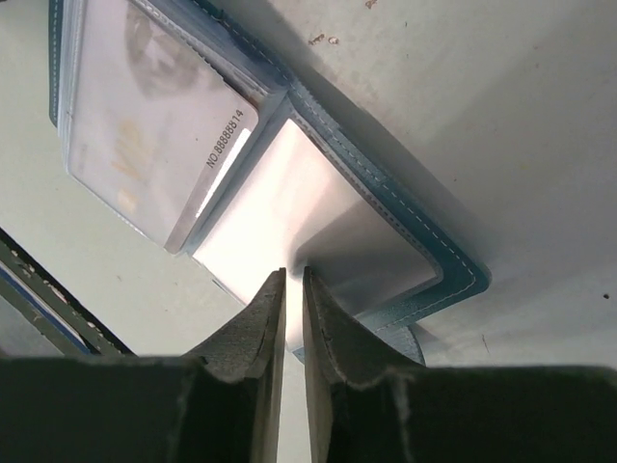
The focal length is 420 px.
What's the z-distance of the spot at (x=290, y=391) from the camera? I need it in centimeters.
22

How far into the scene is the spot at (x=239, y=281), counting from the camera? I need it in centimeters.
17

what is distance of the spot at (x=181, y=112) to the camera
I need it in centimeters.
12

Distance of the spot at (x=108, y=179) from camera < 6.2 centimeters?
no

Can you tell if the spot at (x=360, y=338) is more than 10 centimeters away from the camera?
no

